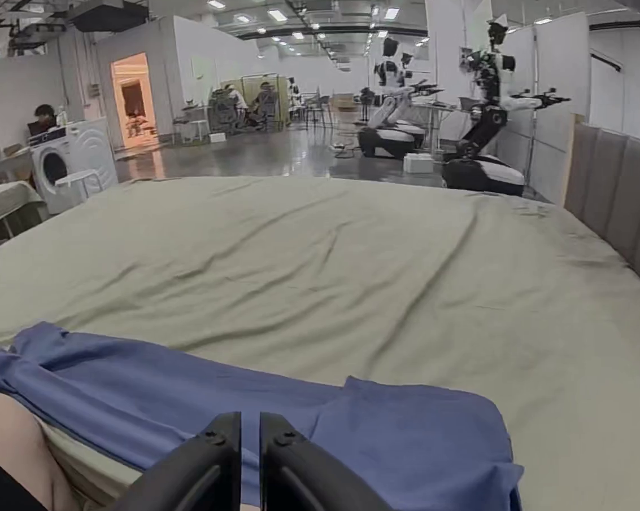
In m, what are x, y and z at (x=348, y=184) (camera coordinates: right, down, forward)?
(0.104, -0.251, 1.126)

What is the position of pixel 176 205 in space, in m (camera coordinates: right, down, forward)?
(-0.442, -0.166, 0.932)

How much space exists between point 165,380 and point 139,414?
0.053m

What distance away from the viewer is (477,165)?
2.347 metres

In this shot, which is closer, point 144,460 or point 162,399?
point 144,460

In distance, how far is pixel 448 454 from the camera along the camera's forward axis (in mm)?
253

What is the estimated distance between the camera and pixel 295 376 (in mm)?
354

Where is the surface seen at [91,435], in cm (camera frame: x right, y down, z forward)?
(-23.0, 18.7, 23.7)

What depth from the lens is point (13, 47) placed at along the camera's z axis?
3762 millimetres

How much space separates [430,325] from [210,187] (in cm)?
92.0

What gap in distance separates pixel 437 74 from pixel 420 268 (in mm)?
6068

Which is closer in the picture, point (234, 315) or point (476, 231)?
point (234, 315)

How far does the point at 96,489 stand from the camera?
221 millimetres

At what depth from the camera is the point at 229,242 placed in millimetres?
676

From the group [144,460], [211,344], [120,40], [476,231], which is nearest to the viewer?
[144,460]

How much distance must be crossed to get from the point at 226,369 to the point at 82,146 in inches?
114.73

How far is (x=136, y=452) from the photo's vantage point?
23.2 cm

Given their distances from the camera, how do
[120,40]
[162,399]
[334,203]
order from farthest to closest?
[120,40]
[334,203]
[162,399]

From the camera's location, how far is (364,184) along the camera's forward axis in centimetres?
112.1

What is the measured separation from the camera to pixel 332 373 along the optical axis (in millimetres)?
362

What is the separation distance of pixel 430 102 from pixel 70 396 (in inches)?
163.63

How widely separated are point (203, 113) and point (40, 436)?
24.187 feet

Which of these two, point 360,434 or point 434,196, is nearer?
point 360,434
